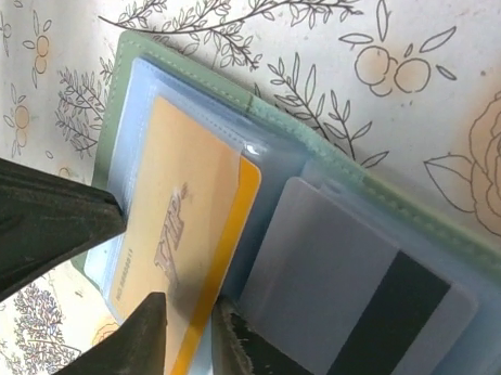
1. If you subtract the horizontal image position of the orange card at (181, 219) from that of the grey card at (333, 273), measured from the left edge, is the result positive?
yes
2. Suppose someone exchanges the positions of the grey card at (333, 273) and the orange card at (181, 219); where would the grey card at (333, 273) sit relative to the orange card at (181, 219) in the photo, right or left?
left
